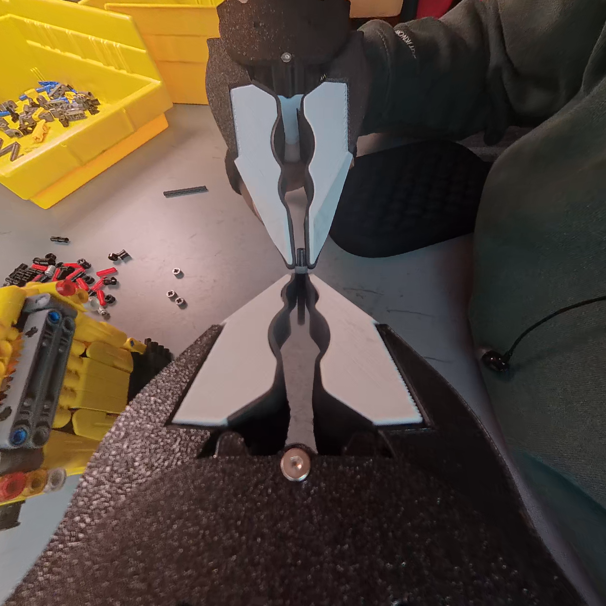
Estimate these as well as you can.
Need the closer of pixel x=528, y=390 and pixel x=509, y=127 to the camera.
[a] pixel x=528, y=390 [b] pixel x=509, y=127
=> [a] pixel x=528, y=390
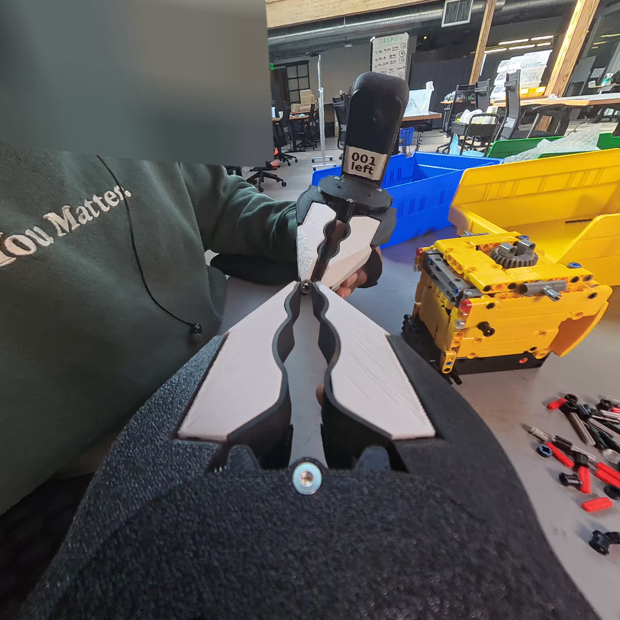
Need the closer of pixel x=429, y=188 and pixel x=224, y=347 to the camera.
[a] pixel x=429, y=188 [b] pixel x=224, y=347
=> [b] pixel x=224, y=347
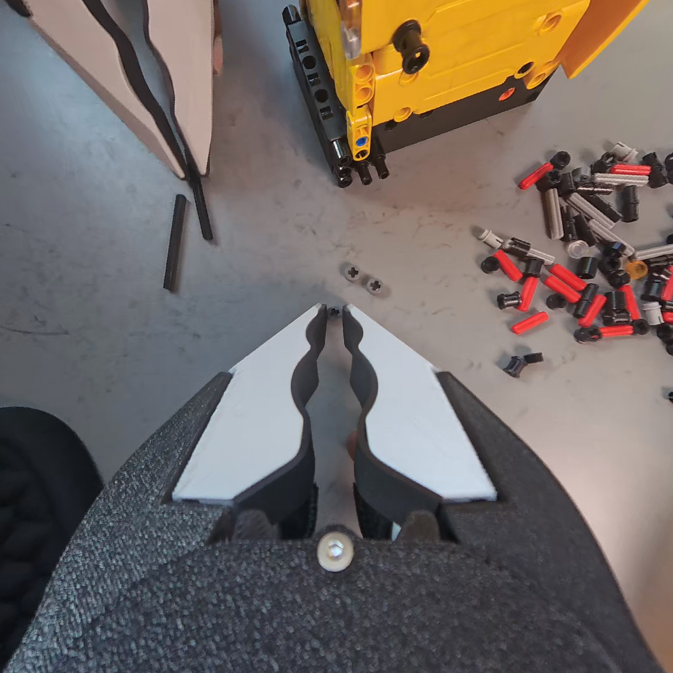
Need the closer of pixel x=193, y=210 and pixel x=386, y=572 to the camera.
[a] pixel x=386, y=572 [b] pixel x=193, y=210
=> [a] pixel x=386, y=572
